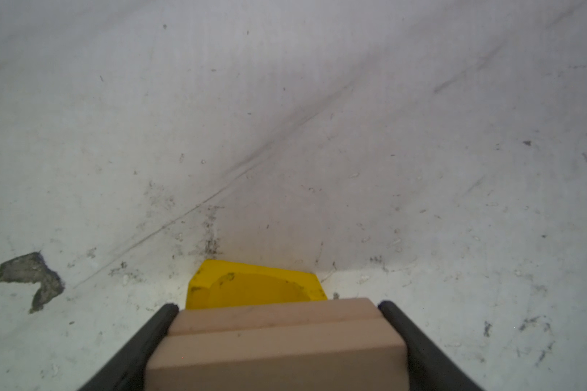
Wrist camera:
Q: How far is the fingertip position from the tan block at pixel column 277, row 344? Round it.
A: 1 in.
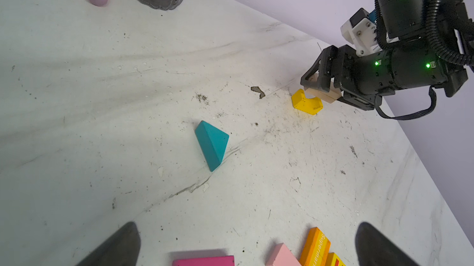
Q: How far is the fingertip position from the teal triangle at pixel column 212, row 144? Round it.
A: 7 in.
